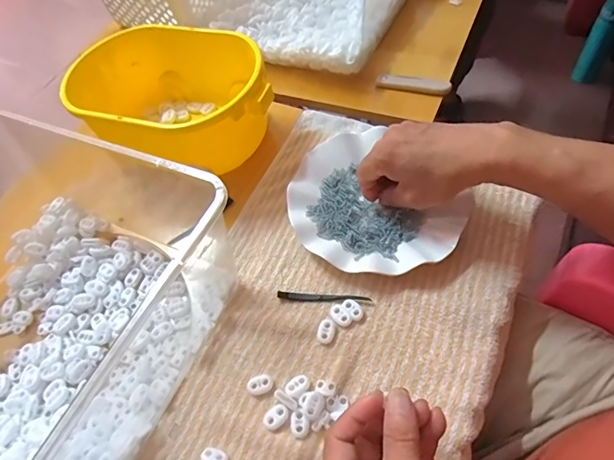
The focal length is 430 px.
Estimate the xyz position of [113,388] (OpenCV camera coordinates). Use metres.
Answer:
(-0.177, 0.145, 0.389)

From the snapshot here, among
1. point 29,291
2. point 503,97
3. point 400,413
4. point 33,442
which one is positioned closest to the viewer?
point 400,413

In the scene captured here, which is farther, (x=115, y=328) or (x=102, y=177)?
(x=102, y=177)

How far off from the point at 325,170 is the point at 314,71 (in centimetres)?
19.9

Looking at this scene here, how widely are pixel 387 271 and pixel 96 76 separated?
440 mm

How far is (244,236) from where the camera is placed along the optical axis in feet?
1.531

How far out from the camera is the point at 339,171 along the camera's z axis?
48.9 centimetres

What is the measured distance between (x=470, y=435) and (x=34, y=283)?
45.5cm

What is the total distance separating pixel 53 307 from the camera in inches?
17.33

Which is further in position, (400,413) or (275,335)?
(275,335)

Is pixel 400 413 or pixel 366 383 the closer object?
pixel 400 413

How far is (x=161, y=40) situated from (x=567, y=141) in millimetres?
471

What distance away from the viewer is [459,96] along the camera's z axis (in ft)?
4.089

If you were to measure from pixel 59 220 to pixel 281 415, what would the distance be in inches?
13.11

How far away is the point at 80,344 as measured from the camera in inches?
16.34

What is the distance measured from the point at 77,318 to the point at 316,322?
0.797 feet

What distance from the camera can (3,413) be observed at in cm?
38.9

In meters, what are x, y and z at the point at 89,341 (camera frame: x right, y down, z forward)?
(-0.212, 0.109, 0.417)

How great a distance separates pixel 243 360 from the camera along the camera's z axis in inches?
15.48

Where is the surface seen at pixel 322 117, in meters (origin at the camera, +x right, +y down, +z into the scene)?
(0.020, -0.145, 0.550)

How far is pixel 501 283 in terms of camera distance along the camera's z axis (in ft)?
1.291

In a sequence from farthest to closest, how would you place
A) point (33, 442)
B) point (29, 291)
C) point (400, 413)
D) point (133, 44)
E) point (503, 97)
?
point (503, 97) > point (133, 44) > point (29, 291) > point (33, 442) > point (400, 413)

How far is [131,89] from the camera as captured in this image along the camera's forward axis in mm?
587
